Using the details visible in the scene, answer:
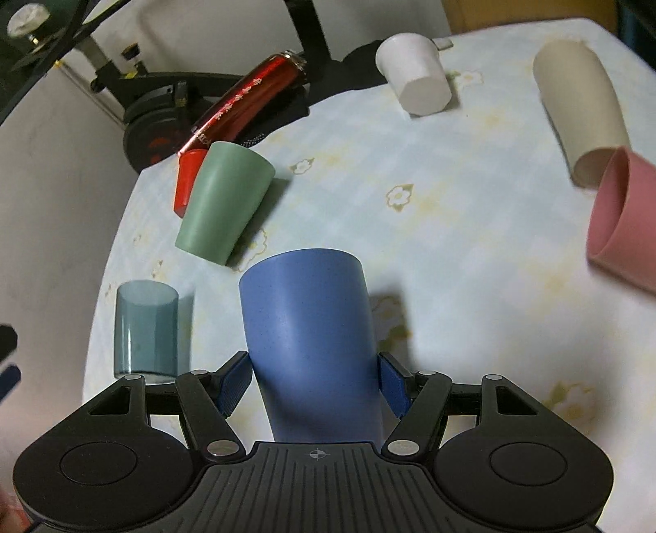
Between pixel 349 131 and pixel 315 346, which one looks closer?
pixel 315 346

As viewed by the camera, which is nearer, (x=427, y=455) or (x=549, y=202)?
(x=427, y=455)

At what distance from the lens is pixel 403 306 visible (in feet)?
0.643

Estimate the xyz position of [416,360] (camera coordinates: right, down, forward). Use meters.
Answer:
(0.058, 0.047, 0.180)

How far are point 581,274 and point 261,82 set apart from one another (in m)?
0.378

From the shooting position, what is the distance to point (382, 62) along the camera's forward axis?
233 mm

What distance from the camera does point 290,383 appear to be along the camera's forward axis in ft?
0.384

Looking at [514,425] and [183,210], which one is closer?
[514,425]

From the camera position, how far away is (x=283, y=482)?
47mm

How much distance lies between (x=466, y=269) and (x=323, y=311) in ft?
0.375

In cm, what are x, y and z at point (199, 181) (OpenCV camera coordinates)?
(-11.3, -9.5, 25.6)

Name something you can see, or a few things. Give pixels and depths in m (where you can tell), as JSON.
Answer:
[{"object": "pink cup", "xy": [622, 217]}, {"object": "blue cup", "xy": [308, 328], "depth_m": 0.119}, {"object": "green cup", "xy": [223, 201], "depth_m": 0.252}, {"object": "red cup", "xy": [188, 180]}, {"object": "white cup", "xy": [415, 80], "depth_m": 0.206}, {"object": "beige cup", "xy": [579, 111]}]

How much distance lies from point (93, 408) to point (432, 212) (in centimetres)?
22.3

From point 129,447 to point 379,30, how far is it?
113.6 cm

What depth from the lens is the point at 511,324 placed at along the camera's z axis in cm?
15.8

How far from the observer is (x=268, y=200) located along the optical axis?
0.973ft

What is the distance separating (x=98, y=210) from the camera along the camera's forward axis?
2.904ft

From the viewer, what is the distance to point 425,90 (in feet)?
0.704
